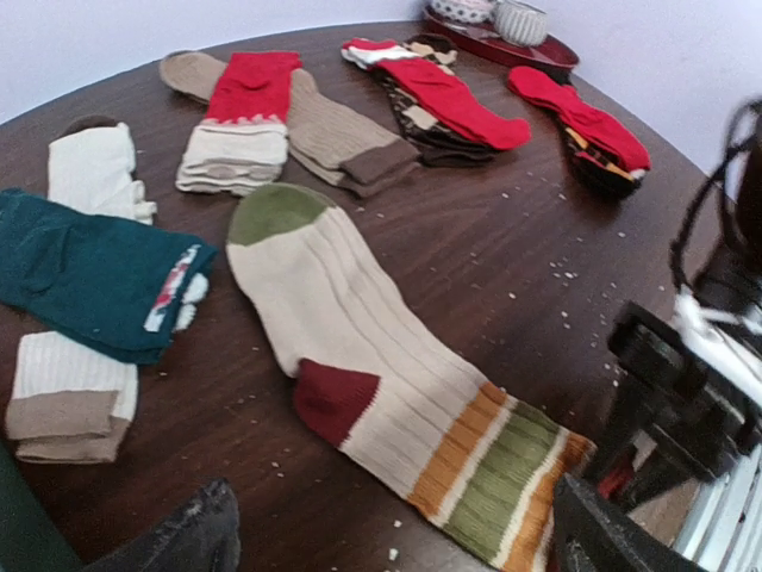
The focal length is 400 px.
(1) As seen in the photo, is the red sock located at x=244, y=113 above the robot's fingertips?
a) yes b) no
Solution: a
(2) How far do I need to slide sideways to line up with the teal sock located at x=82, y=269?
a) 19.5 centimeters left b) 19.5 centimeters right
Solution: a
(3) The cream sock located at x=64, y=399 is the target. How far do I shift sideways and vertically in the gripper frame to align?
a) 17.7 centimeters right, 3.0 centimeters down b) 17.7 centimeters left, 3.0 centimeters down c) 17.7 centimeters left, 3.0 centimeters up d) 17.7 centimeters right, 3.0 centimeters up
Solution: b
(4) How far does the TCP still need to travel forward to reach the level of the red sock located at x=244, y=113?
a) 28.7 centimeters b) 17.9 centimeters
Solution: a
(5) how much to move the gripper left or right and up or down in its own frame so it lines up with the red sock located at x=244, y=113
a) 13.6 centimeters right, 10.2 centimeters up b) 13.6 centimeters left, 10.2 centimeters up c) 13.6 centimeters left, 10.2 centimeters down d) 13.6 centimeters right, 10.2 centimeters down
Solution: b
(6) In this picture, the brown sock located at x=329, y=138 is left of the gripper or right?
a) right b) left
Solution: b
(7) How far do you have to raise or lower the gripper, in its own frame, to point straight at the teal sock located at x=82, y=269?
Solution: 1.9 centimeters up
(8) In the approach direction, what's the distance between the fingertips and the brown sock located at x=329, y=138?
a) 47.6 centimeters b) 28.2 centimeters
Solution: b
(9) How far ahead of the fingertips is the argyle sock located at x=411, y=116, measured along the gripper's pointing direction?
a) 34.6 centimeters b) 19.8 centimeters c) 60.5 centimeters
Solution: a
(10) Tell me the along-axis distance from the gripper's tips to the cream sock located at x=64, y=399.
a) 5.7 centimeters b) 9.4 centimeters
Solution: a
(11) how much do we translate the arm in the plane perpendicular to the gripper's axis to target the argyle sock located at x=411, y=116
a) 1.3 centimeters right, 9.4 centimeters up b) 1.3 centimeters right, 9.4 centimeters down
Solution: a
